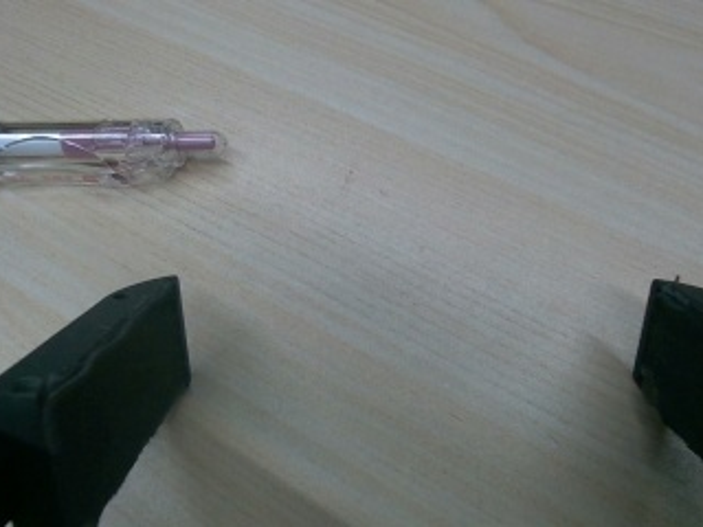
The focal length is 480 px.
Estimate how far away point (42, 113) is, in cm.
13.0
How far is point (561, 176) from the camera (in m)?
0.121
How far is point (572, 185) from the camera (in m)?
0.120
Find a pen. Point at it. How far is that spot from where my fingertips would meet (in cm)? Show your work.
Where the fingertips would meet: pixel (406, 291), depth ≈ 11.2 cm
Pen: pixel (58, 152), depth ≈ 11.4 cm
Ahead = object depth − fingertip depth = 11.4 − 11.2 = 0.2 cm
Right of the fingertips ≈ -8.3 cm
Down from the fingertips ≈ -3.3 cm
Distance = √(ahead² + right² + down²) = √(0.2² + (-8.3)² + (-3.3)²) = 8.9 cm
